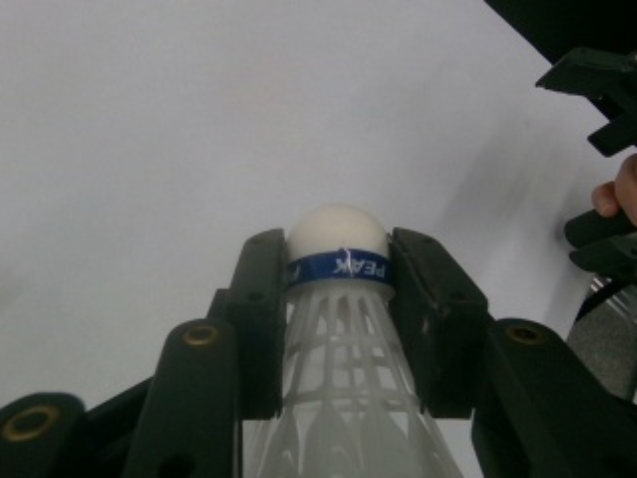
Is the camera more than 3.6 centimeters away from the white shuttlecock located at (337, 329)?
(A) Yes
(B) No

A

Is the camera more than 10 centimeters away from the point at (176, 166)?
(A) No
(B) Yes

B

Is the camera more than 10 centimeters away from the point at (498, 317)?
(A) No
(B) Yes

B

